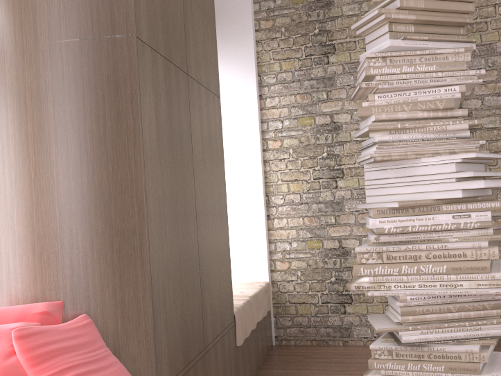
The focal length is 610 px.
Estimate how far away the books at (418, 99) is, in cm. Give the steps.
Endpoints: (362, 102), (460, 102)
Physical size ≈ 41.1 cm
Size in pixels = 460 − 362 = 98 px
Distance = focal length × physical size ÷ size in pixels = 610 × 41.1 ÷ 98 = 255.8 cm
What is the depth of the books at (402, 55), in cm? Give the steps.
Endpoints: (360, 62), (471, 51)
Physical size ≈ 46.9 cm
Size in pixels = √((471 − 360)² + (62 − 51)²) = 112 px
Distance = focal length × physical size ÷ size in pixels = 610 × 46.9 ÷ 112 = 255.4 cm
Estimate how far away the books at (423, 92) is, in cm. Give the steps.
Endpoints: (368, 97), (465, 90)
Physical size ≈ 40.7 cm
Size in pixels = √((465 − 368)² + (97 − 90)²) = 97 px
Distance = focal length × physical size ÷ size in pixels = 610 × 40.7 ÷ 97 = 255.9 cm
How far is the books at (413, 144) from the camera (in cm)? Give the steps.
Endpoints: (359, 152), (483, 143)
Physical size ≈ 51.9 cm
Size in pixels = √((483 − 359)² + (152 − 143)²) = 124 px
Distance = focal length × physical size ÷ size in pixels = 610 × 51.9 ÷ 124 = 255.3 cm
